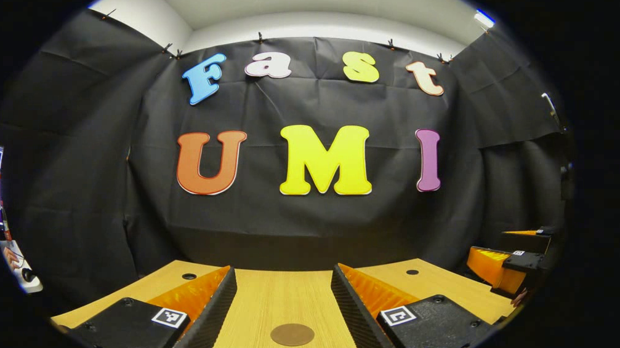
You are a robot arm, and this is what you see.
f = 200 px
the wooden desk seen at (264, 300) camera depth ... 40.9 centimetres
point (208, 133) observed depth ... 68.8 centimetres
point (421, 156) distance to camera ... 74.3 centimetres
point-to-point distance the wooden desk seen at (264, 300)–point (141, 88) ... 107.2 centimetres
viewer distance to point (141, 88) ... 56.2 centimetres
